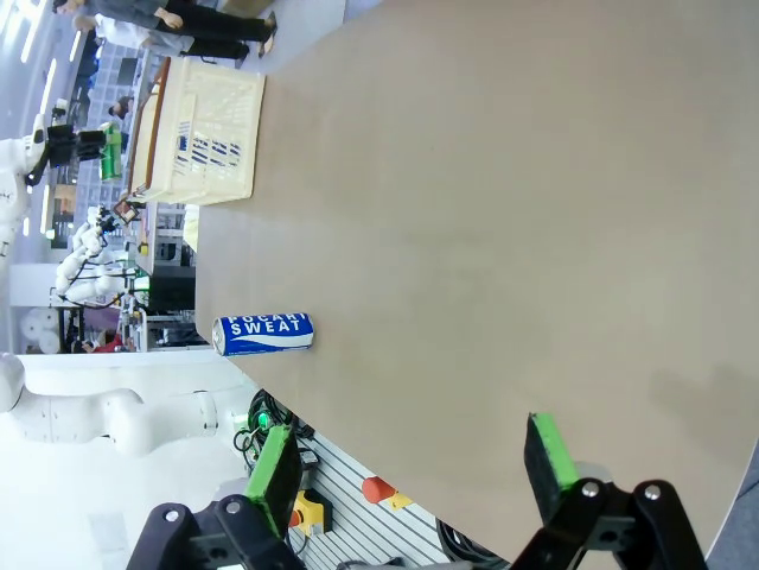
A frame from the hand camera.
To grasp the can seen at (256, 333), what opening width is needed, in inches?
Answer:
1.8 inches
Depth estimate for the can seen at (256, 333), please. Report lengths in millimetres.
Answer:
502 millimetres
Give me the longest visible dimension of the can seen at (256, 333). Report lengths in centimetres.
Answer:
12.7 centimetres
